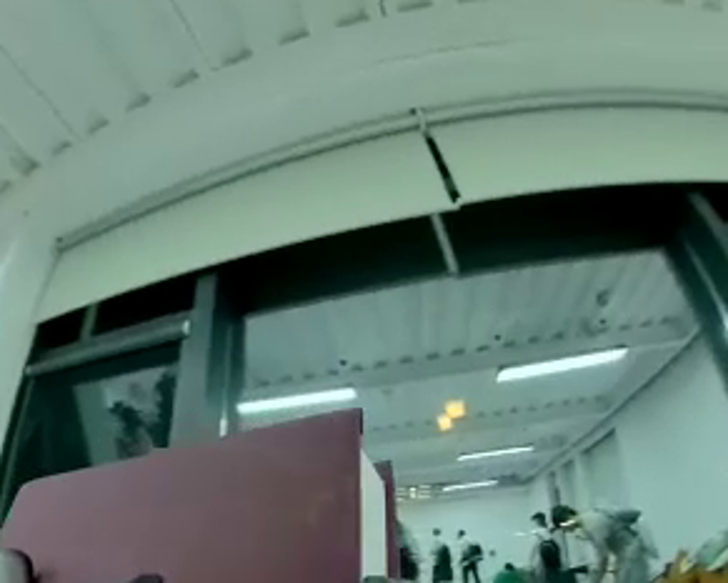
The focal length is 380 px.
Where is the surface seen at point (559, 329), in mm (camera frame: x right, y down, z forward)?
(1861, 285, 3590)

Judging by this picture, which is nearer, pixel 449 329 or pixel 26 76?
pixel 26 76

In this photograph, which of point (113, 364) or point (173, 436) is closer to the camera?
point (173, 436)

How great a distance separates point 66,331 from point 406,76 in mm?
1762

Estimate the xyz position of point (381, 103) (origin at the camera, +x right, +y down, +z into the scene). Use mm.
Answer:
(86, -715, 1468)

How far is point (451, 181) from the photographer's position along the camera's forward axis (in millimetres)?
1293

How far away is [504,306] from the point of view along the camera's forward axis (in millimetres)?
3230

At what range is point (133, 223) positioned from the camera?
1.519 meters

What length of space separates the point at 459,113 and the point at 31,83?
1.802m

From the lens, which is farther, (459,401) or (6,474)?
(459,401)

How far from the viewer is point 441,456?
5.353 m

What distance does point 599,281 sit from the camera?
10.057 ft

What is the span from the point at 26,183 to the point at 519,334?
3.920m

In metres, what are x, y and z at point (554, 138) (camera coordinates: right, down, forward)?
(0.682, -0.556, 1.362)

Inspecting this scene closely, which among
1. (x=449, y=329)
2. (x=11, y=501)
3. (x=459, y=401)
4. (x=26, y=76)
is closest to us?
(x=11, y=501)

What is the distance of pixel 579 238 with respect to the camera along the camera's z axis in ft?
4.863

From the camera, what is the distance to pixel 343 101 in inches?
56.49

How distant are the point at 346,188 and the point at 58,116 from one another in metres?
1.416

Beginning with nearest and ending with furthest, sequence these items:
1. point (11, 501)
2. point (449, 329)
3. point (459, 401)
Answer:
point (11, 501) → point (449, 329) → point (459, 401)

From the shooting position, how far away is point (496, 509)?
5.485 m

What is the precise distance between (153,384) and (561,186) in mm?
1468

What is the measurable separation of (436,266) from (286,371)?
256.2cm

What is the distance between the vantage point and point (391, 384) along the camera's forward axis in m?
3.759
